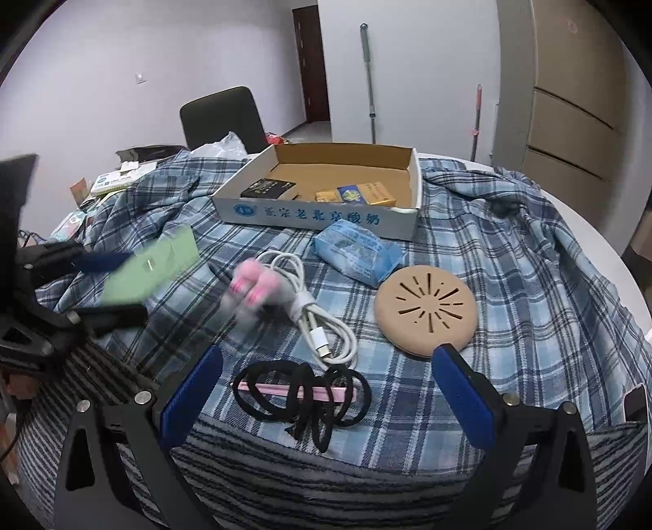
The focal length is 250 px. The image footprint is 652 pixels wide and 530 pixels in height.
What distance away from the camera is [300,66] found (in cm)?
301.3

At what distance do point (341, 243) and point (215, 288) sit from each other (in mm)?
127

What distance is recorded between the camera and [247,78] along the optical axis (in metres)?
2.10

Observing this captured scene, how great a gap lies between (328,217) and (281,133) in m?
3.49

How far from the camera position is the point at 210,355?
9.4 cm

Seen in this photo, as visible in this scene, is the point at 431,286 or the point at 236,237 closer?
the point at 431,286

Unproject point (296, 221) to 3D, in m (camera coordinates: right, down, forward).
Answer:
(-0.031, -0.056, 0.270)

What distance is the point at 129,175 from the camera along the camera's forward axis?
41.3 centimetres

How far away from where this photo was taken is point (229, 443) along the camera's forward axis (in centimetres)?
10.7

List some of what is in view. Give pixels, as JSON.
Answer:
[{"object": "white cable", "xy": [322, 326]}]

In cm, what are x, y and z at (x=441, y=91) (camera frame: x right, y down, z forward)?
(61.3, -94.3, 94.9)

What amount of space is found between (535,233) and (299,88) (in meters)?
4.27

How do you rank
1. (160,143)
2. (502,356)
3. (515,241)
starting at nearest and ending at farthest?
(502,356)
(515,241)
(160,143)

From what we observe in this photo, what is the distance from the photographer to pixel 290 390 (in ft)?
0.41

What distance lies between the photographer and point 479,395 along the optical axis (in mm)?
64

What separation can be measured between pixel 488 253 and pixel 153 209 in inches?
19.49

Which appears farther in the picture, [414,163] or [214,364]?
[414,163]

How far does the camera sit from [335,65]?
1017mm
